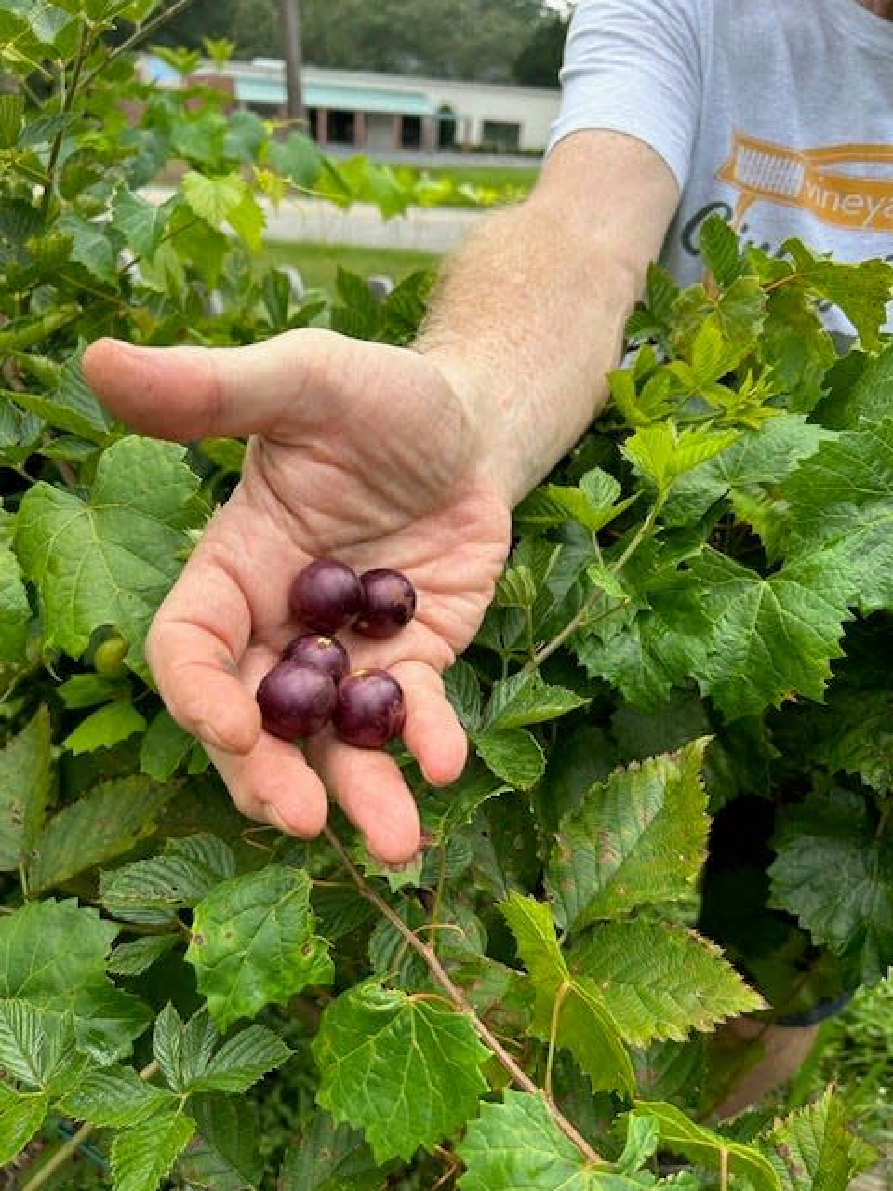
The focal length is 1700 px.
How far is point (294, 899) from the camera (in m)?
0.501
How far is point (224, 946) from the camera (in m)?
0.495
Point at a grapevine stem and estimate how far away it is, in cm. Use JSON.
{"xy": [460, 1000], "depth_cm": 50.1}
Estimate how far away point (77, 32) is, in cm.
66.9
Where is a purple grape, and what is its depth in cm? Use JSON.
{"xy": [296, 700], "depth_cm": 55.3}
